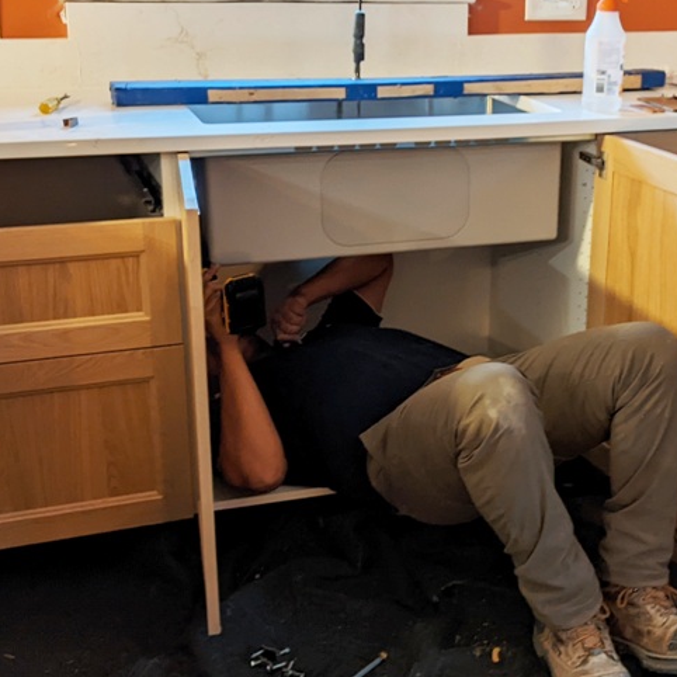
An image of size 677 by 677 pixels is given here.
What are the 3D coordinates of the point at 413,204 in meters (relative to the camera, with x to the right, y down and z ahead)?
(0.13, -0.23, 1.72)

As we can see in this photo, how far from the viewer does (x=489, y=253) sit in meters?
2.25

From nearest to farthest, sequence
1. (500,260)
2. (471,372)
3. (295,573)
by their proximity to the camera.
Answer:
(471,372)
(295,573)
(500,260)

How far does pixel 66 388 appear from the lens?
1.66 metres

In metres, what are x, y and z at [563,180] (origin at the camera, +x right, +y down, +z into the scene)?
(0.43, -0.30, 1.88)

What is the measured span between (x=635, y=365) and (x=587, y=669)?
0.43m

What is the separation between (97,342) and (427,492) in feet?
1.92

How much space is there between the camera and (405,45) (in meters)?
2.19

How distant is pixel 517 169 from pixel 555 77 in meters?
0.47

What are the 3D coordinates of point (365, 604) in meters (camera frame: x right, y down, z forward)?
(0.05, 0.43, 1.66)

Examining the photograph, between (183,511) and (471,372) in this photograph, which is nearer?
(471,372)

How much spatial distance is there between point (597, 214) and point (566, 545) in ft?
2.18

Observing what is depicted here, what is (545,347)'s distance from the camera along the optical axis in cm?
156

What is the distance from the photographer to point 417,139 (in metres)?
1.65

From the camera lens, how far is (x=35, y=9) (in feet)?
6.50

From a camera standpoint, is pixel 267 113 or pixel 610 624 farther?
pixel 267 113

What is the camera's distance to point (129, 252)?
1608 millimetres

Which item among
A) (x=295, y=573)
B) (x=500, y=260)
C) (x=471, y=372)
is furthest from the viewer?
(x=500, y=260)

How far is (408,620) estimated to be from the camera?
162 centimetres

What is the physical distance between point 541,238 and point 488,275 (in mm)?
427

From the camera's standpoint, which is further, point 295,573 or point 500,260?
point 500,260

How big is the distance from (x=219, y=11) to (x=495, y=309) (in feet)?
2.89

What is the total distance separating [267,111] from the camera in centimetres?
198
